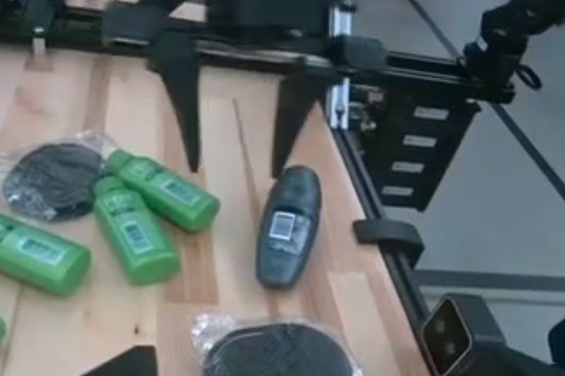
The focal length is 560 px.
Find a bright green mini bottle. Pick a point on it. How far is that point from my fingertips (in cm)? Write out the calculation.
Where the fingertips would meet: at (322, 362), depth: about 11.0 cm
Bright green mini bottle: at (141, 243), depth: about 39.3 cm
Forward = object depth - fingertip depth = 39.3 - 11.0 = 28.3 cm
Right of the fingertips: about -10.0 cm
Down from the fingertips: about -3.3 cm
Straight-line distance = sqrt(forward^2 + right^2 + down^2) = sqrt(28.3^2 + (-10.0)^2 + (-3.3)^2) = 30.2 cm
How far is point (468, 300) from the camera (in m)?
0.371
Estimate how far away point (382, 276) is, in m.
0.456
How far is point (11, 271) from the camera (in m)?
0.366
